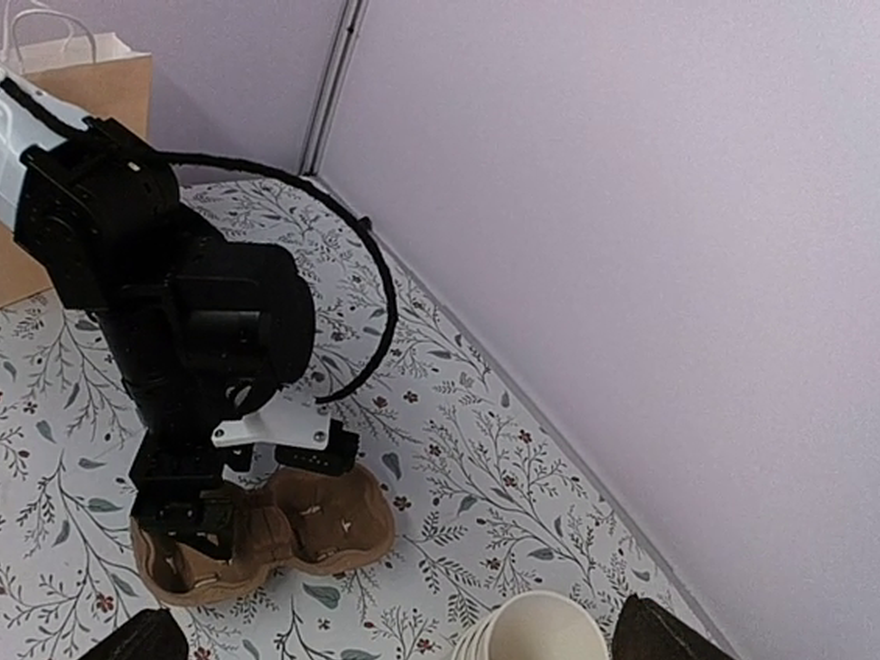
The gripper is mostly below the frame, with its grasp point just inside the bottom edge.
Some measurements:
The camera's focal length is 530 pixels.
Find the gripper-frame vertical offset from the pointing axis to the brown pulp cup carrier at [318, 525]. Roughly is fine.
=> Down by 0.23 meters.
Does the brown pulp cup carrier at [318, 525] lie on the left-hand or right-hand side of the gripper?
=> Left.
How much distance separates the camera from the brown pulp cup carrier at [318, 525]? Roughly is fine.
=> 0.46 meters.
